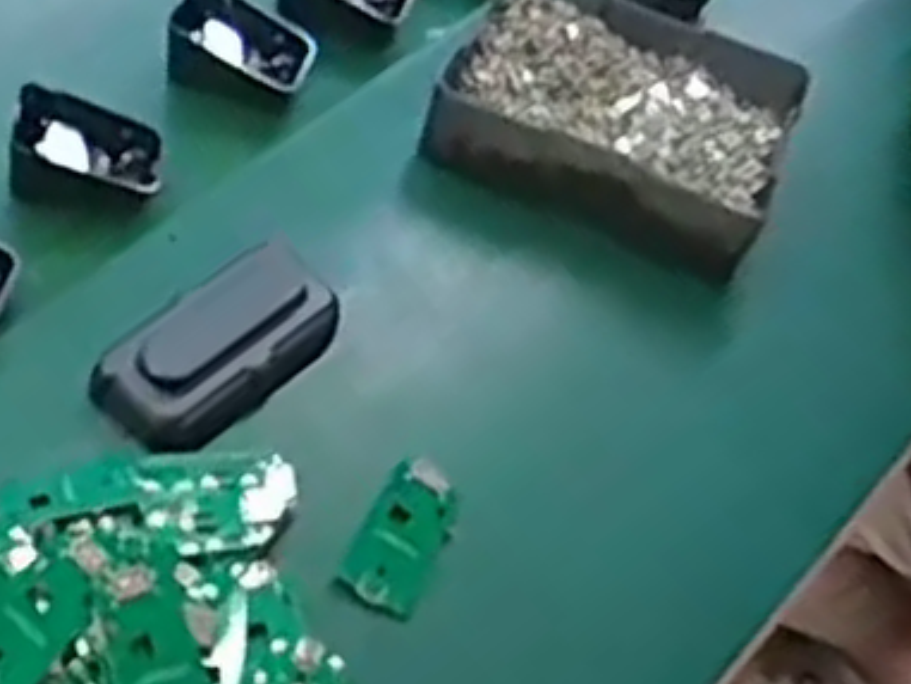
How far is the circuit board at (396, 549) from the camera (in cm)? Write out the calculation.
Edge pixels: (435, 469), (365, 609)
Real size ≈ 6.0 cm
Size in pixels = √((435 − 365)² + (609 − 469)²) = 157 px
Focal length ≈ 1510 px
Distance = focal length × real size / size in pixels = 1510 × 6.0 / 157 = 57.7 cm
